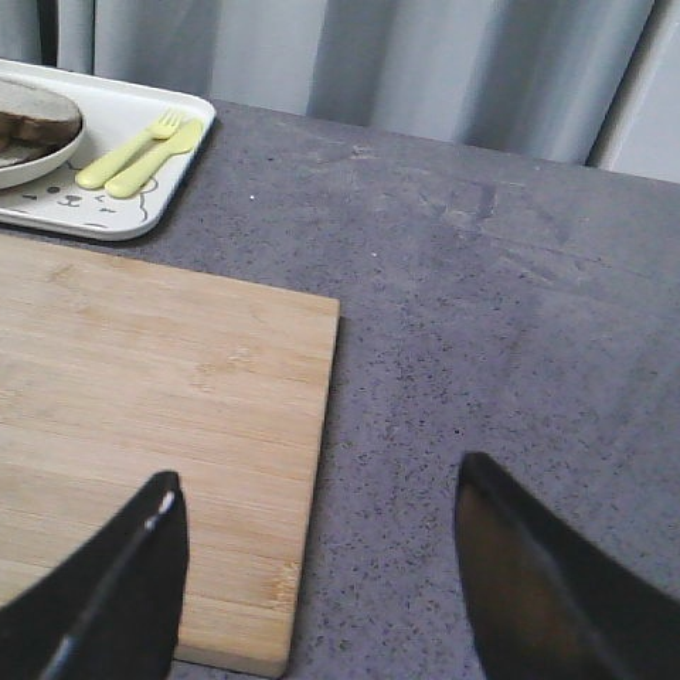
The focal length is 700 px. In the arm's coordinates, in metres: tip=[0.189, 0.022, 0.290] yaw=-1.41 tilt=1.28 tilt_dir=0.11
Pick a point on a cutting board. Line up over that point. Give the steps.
Cutting board: at (41, 376)
Going straight down, the gripper lands: below the image
Gap right in the image ≈ -0.126 m
Gap up in the image ≈ 0.201 m
Image right, in the arm's axes = (cos(yaw), sin(yaw)) = (cos(-1.41), sin(-1.41)) = (0.160, -0.987)
Image up, in the arm's axes = (-sin(yaw), cos(yaw)) = (0.987, 0.160)
Move = gap right × image right + gap up × image up = -0.126 × (0.160, -0.987) + 0.201 × (0.987, 0.160) = (0.178, 0.157) m
Goal = tip + move = (0.189, 0.022) + (0.178, 0.157) = (0.367, 0.179) m
Length of the move = √(0.178² + 0.157²) = 0.237 m
Lined up before moving (within 0.02 m)? 0.237 ≥ 0.02, so no
